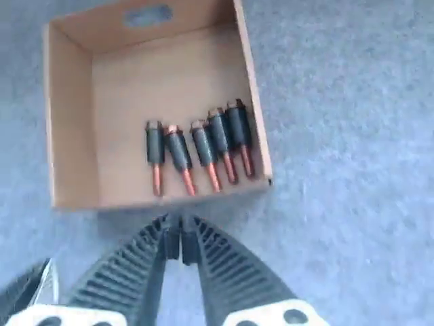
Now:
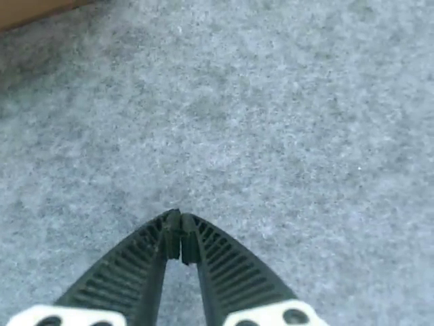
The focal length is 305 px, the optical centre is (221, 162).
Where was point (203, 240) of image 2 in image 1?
on the gripper
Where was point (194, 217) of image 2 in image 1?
on the gripper
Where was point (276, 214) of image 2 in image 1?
out of view
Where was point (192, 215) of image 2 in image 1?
on the gripper
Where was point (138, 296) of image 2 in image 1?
on the gripper
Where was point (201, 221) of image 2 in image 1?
on the gripper
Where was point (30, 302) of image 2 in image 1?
out of view
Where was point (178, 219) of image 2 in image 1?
on the gripper
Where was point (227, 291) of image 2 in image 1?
on the gripper
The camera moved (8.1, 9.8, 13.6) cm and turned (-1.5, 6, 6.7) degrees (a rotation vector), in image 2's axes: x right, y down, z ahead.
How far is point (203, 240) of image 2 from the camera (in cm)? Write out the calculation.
In image 1: it moves with the camera, so can't triangulate
Depth ≈ 10.7 cm
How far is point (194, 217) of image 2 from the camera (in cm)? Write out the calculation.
In image 1: it moves with the camera, so can't triangulate
Depth ≈ 11.8 cm
